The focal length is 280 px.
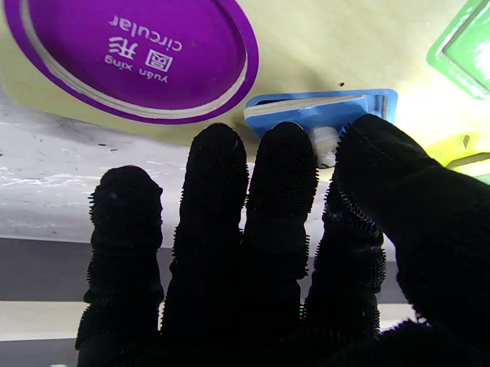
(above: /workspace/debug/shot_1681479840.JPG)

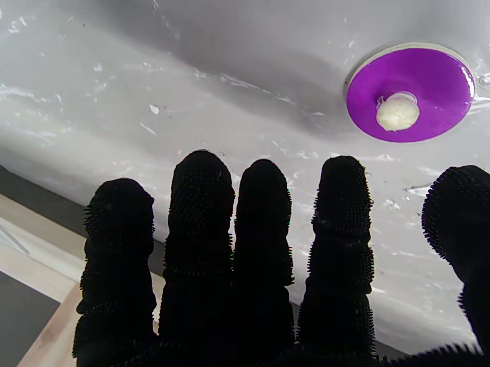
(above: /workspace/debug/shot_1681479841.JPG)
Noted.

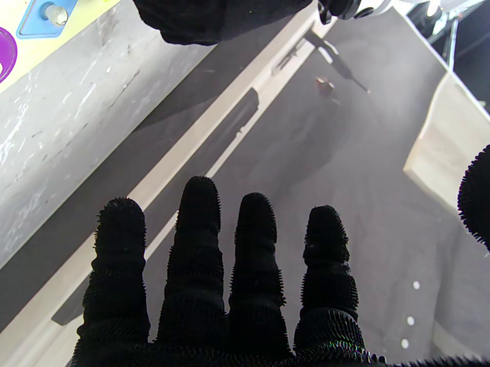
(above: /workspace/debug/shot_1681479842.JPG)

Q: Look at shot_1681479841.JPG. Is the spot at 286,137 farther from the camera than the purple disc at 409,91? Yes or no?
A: Yes
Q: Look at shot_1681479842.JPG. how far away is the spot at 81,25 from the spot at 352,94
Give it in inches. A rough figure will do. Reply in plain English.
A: The vector from the spot at 352,94 to the spot at 81,25 has a length of 29 inches.
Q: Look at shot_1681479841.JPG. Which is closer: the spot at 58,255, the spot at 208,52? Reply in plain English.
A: Looking at the spot at 58,255 and the spot at 208,52, the camera sits closer to the spot at 208,52.
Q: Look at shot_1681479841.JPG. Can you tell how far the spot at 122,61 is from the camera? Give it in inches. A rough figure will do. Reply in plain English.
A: The estimated depth of the spot at 122,61 from the camera is 6 inches.
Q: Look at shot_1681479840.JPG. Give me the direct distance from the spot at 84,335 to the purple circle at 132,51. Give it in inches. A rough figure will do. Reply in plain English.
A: Taking depth into account, the spot at 84,335 and the purple circle at 132,51 are 4 inches apart.
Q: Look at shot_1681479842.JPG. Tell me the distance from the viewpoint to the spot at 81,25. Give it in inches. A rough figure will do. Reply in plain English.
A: The distance between the lens and the spot at 81,25 is 9 inches.
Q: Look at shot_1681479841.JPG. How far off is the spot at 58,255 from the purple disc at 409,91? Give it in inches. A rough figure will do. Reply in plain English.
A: In the real scene, the purple disc at 409,91 and the spot at 58,255 are separated by 20 inches, point to point.
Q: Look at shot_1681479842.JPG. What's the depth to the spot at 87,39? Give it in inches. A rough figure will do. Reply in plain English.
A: From the look of it, the spot at 87,39 is 10 inches from the camera.
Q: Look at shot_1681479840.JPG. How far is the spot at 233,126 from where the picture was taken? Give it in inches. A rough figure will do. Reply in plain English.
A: The picture puts the spot at 233,126 at a depth of 4 inches.
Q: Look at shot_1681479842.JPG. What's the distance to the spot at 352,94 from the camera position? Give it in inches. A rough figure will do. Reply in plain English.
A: The camera depth at the spot at 352,94 is 31 inches.
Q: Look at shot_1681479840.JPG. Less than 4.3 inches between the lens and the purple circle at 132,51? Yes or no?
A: Yes
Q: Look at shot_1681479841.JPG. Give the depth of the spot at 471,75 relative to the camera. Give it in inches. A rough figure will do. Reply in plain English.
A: The distance from the camera to the spot at 471,75 is 4 inches.
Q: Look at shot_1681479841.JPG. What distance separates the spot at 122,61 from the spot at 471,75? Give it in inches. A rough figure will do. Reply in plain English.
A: A straight line from the spot at 122,61 to the spot at 471,75 would be 6 inches long.
